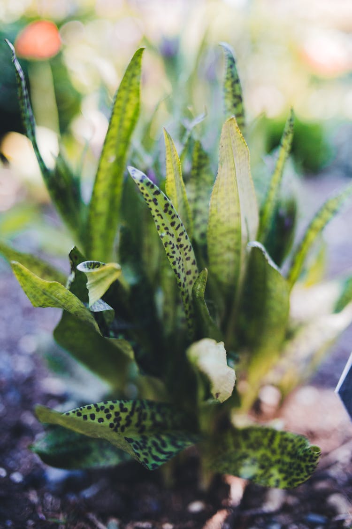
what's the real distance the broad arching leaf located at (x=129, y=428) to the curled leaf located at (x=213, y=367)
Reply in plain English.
A string stretched from the broad arching leaf located at (x=129, y=428) to the curled leaf located at (x=213, y=367) would measure 72 mm.

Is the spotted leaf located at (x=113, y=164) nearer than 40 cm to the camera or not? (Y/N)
N.

